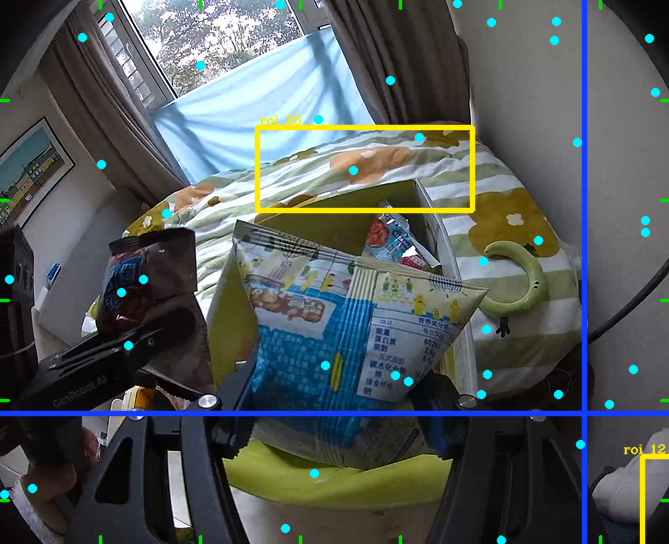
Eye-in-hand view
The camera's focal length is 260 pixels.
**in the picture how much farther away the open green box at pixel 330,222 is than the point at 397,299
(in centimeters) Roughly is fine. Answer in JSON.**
{"result_cm": 24}

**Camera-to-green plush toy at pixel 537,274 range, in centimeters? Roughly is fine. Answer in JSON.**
{"result_cm": 42}

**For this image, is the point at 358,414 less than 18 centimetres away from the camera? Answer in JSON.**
{"result": true}

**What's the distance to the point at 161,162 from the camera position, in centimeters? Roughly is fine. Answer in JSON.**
{"result_cm": 119}

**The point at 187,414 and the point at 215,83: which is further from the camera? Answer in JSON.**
{"result": "point at 215,83"}

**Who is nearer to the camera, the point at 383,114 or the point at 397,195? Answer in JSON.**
{"result": "point at 397,195"}

